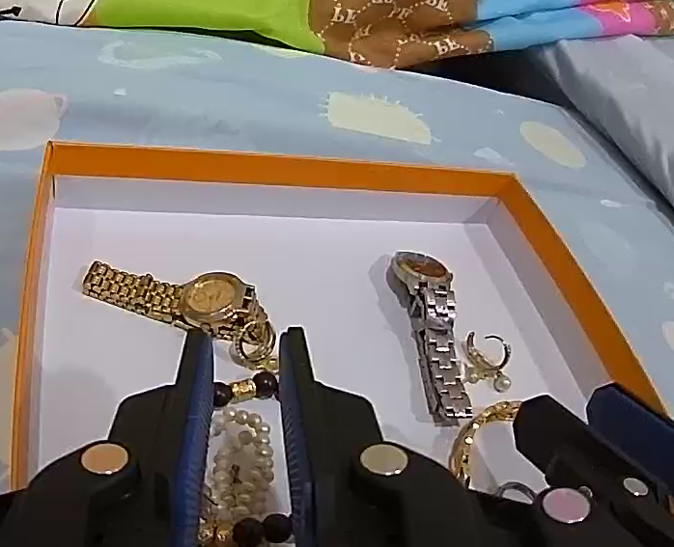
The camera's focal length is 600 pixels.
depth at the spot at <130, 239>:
21.1 centimetres
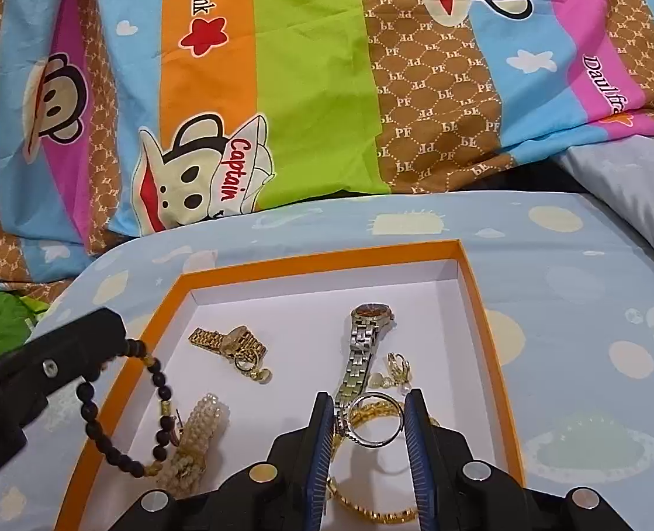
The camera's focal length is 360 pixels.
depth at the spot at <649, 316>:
16.4 centimetres
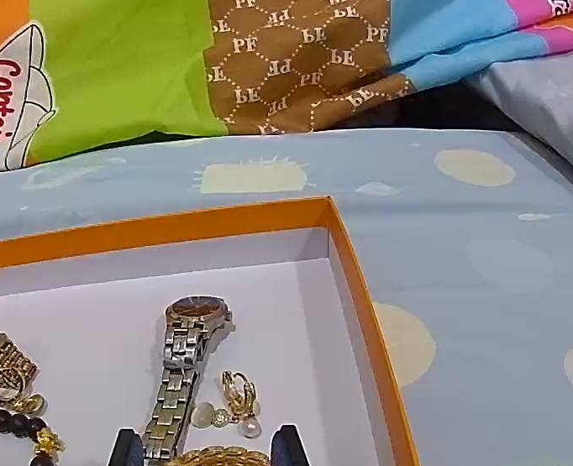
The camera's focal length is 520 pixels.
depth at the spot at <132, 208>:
28.3 centimetres
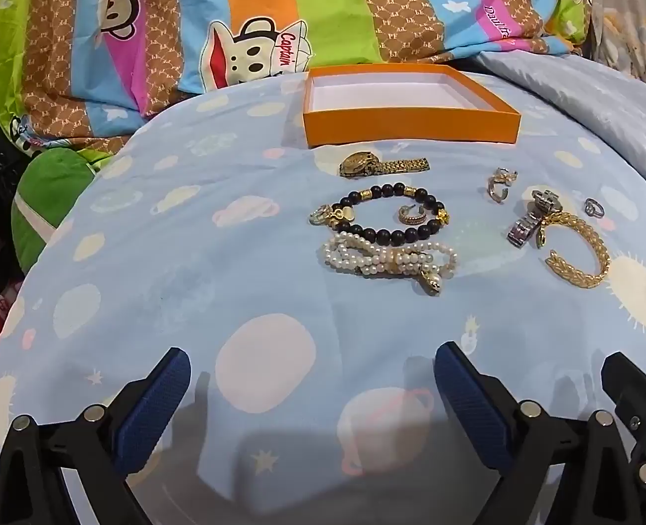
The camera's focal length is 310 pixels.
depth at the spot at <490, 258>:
15.4 centimetres
